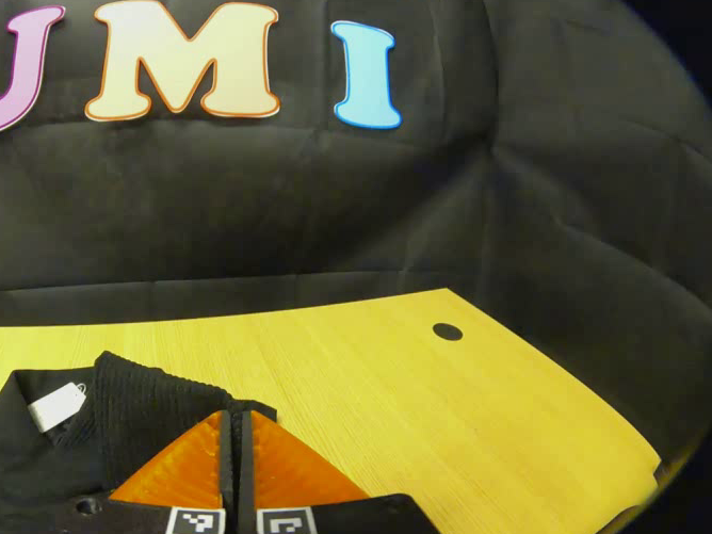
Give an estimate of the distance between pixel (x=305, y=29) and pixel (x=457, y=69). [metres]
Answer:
~0.397 m
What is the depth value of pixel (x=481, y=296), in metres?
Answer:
~0.917 m
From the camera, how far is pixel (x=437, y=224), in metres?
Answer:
~0.790 m
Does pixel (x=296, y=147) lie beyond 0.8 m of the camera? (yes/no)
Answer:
no
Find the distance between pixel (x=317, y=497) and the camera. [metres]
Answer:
~0.075 m
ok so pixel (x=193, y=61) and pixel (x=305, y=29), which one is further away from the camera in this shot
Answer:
pixel (x=305, y=29)
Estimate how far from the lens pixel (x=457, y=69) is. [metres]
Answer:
~0.683 m
